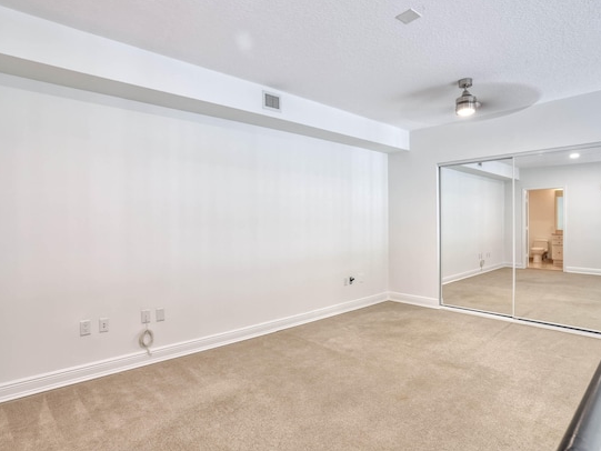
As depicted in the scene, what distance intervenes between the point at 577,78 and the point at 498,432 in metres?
3.26

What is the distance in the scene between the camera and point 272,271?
419 cm

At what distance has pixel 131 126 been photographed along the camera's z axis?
318 cm

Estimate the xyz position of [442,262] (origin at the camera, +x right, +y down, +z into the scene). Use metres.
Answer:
(2.07, 0.54, 5.16)

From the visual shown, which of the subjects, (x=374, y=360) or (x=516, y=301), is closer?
(x=374, y=360)

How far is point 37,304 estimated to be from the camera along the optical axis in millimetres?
2775

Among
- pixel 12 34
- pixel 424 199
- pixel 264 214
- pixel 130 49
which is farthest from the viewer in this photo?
pixel 424 199

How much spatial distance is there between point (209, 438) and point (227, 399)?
436mm

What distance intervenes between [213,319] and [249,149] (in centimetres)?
186

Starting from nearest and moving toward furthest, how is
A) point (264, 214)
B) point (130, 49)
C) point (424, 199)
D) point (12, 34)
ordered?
point (12, 34) < point (130, 49) < point (264, 214) < point (424, 199)

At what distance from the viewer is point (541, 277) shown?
173 inches

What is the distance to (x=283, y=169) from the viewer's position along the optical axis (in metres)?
4.29

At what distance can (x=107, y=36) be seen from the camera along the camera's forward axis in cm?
264

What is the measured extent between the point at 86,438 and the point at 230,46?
112 inches

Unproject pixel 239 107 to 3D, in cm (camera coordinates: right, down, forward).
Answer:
(-59, -114, 341)

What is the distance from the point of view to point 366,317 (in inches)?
184

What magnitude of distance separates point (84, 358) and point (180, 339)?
2.61 feet

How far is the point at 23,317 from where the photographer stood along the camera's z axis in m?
2.73

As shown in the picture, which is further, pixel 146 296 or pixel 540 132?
pixel 540 132

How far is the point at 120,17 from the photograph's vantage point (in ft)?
7.84

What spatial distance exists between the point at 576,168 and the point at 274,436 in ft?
13.8

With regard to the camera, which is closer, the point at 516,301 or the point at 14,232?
the point at 14,232

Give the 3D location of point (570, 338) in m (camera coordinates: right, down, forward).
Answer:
(2.87, 1.20, 3.75)
